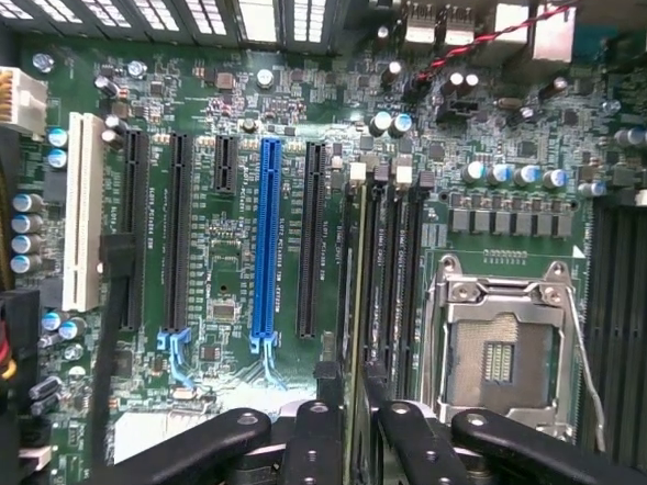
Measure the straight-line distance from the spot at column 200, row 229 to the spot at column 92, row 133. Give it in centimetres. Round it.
~6 cm
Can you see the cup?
no
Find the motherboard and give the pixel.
column 216, row 97
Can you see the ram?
yes
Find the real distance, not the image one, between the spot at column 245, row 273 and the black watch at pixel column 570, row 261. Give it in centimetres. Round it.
not visible
